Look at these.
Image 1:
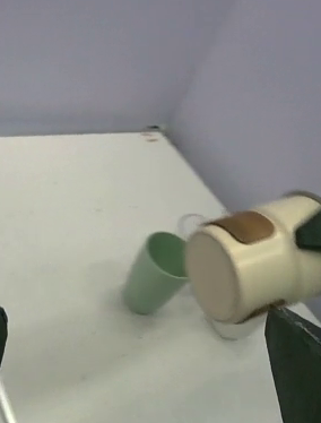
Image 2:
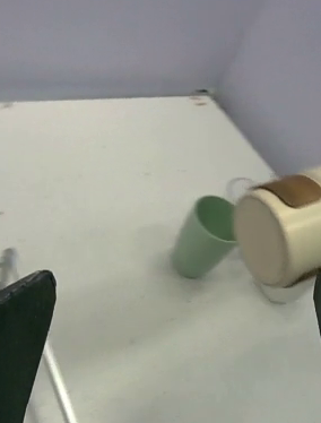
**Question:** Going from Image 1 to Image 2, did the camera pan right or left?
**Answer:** Left

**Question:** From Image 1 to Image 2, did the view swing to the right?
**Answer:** No

